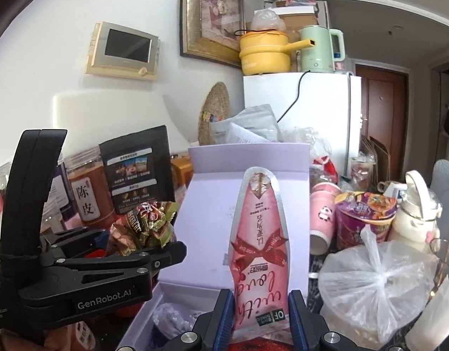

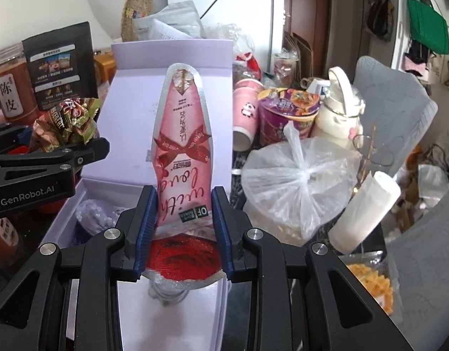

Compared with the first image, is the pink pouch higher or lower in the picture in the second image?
Higher.
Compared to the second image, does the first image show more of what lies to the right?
No.
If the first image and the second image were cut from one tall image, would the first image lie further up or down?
Up.
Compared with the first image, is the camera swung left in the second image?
No.
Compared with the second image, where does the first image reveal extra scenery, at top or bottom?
Top.
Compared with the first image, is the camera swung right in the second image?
Yes.
